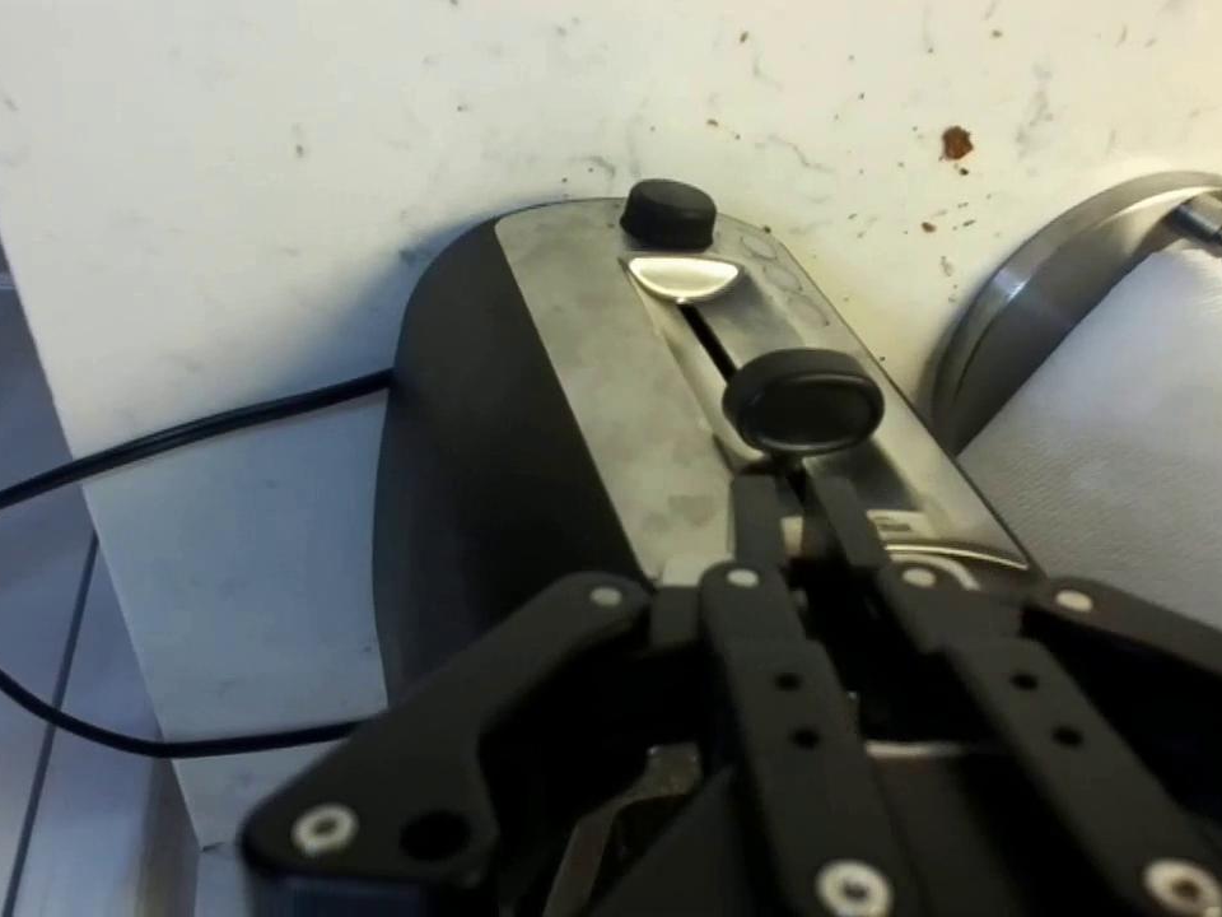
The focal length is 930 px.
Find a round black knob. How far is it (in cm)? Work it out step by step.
Location: (670, 212)
Edge pixels: (625, 207), (714, 222)
Apparent span = √((714 − 625)² + (222 − 207)²) = 90 px
True span ≈ 2.7 cm
Distance from the camera = focal length × true span / apparent span = 930 × 2.7 / 90 = 27.9 cm
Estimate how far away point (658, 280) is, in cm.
27.0
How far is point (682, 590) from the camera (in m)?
0.131
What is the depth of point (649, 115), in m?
0.304
